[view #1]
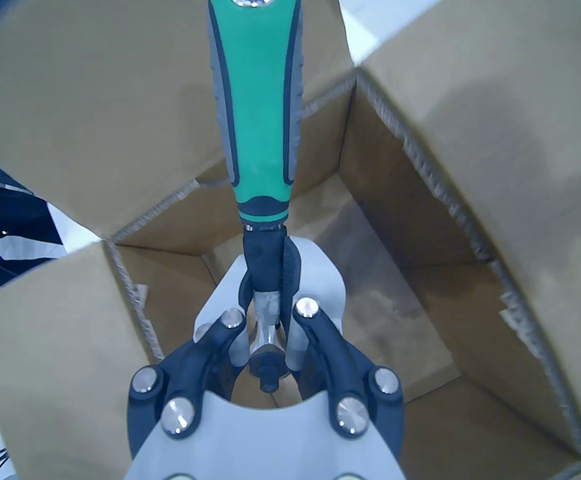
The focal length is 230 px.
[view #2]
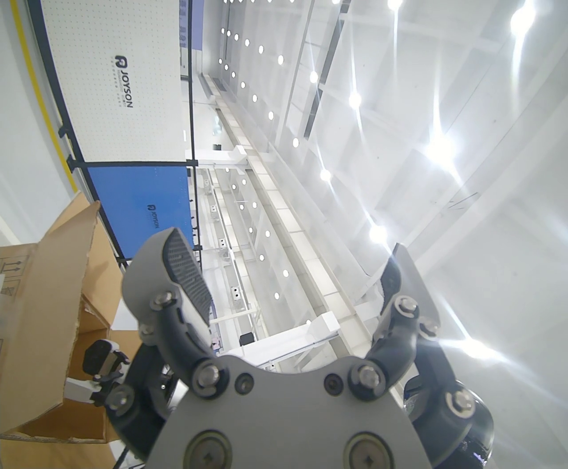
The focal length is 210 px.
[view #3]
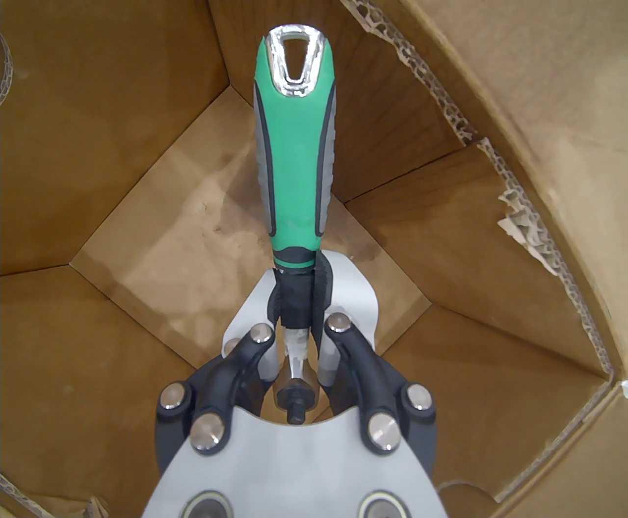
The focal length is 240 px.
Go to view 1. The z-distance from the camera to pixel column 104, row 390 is 6 inches.
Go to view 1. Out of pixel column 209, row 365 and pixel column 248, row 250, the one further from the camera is pixel column 248, row 250.
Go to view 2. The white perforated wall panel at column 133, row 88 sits 67 inches from the camera.
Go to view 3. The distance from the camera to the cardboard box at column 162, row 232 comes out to 8 inches.
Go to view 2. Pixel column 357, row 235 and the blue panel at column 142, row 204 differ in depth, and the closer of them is the blue panel at column 142, row 204.
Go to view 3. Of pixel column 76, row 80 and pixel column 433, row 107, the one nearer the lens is pixel column 433, row 107.
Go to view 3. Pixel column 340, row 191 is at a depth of 8 inches.
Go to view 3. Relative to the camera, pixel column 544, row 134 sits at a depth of 3 inches.
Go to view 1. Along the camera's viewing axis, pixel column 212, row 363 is 3 inches out.
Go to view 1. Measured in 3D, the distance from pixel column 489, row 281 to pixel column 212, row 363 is 6 inches.
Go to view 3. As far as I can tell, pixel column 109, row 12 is 4 inches from the camera.
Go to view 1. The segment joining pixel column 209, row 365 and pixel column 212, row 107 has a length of 6 inches.
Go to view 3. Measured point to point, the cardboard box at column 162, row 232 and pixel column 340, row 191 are 7 inches apart.
